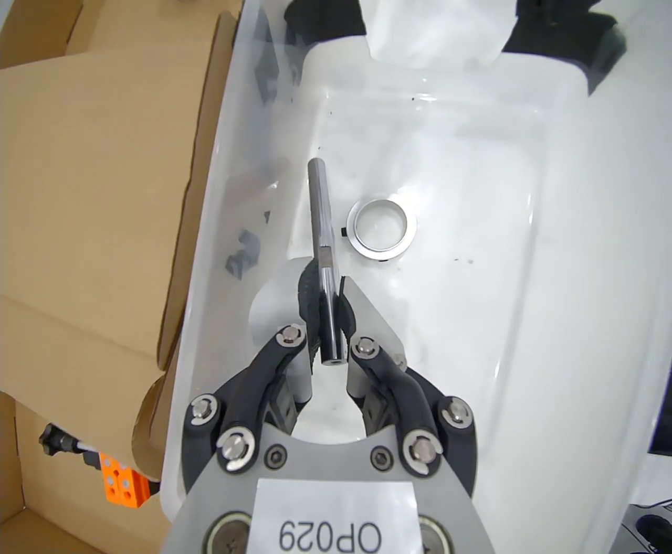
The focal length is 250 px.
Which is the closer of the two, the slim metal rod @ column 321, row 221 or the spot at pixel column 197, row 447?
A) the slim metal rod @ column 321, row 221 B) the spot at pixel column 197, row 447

B)

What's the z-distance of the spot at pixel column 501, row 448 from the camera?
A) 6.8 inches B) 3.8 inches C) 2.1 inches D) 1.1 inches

A)

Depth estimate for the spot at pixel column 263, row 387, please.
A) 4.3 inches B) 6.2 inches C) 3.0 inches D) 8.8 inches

C)

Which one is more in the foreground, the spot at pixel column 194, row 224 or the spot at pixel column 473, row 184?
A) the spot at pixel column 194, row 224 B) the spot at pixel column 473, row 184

A)

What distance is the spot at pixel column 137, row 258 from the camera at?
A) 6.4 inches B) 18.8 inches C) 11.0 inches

A)

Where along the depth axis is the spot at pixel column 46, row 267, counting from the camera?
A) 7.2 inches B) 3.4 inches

A)

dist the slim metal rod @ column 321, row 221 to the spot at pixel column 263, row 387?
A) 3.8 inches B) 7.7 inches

A)

